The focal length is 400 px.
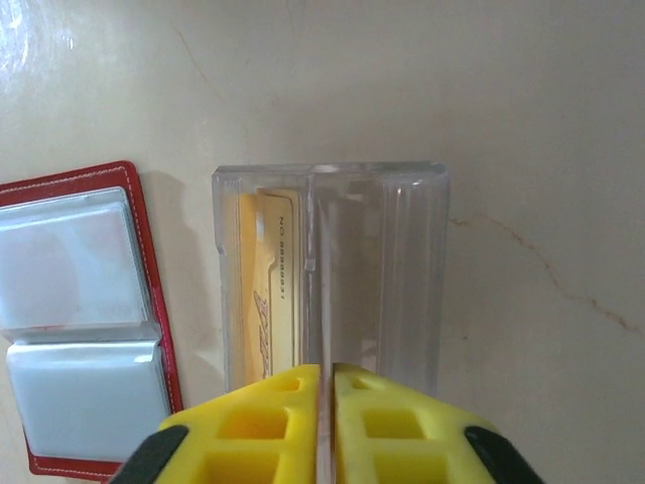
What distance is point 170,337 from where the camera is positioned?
185 millimetres

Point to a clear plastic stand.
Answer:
(333,273)

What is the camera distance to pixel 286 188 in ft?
0.421

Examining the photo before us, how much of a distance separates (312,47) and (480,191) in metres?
0.080

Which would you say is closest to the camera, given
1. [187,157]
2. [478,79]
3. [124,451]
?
[478,79]

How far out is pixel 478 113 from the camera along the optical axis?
134 millimetres

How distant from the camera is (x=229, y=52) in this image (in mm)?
157

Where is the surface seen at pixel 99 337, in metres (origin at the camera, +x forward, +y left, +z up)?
(0.189, 0.107, -0.046)

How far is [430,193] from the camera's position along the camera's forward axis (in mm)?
137

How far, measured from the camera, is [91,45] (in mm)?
175

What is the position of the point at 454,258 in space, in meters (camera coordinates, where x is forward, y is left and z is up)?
(0.143, -0.048, -0.006)

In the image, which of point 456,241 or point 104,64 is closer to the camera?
point 456,241

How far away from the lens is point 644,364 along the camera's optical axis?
13.1 cm

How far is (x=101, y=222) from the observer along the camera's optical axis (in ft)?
0.581

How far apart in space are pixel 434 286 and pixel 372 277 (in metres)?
0.023

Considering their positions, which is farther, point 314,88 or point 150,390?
point 150,390

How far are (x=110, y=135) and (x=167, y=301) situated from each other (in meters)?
0.080

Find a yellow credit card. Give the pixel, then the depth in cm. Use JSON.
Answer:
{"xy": [267, 292], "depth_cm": 14.0}

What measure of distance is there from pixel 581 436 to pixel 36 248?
24.5 cm
